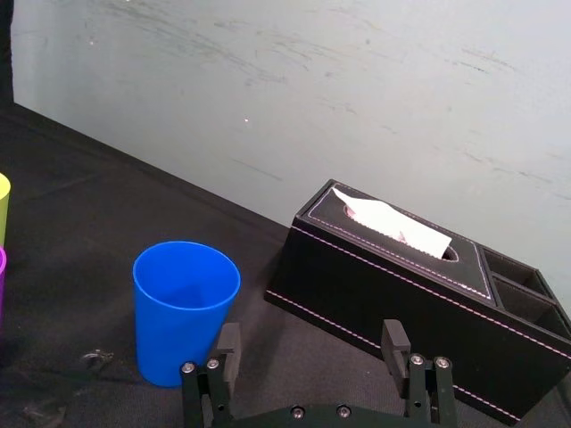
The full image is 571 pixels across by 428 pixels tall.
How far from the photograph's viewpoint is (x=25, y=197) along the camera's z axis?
14.02 inches

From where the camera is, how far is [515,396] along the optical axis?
0.928 feet

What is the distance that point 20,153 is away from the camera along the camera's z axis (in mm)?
422

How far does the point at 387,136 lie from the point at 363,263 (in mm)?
408

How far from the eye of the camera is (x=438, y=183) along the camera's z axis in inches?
24.75

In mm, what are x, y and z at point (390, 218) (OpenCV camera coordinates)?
(98, -1, 339)

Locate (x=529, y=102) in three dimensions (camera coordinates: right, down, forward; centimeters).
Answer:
(37.5, -18.3, 54.2)

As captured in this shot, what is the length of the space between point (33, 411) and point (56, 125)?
1.502ft

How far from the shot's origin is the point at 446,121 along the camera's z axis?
59.0 cm

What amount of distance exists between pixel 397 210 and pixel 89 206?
1.078ft

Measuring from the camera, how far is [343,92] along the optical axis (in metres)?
0.631

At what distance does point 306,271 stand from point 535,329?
0.179 metres

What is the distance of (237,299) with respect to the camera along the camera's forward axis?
0.326m

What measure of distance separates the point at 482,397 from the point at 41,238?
0.409 meters

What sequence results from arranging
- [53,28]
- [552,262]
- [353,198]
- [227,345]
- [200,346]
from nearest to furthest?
1. [227,345]
2. [200,346]
3. [353,198]
4. [552,262]
5. [53,28]

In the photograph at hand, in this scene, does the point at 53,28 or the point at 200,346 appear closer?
the point at 200,346

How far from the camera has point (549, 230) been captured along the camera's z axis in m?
0.596

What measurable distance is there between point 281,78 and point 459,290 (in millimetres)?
526

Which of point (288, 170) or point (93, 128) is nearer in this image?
point (288, 170)

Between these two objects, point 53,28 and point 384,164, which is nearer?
point 384,164

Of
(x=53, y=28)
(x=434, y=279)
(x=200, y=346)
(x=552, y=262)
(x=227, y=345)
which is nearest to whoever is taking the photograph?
(x=227, y=345)

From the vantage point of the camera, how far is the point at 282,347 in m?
0.293

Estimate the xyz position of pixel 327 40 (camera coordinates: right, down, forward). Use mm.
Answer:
(68, -313, 611)
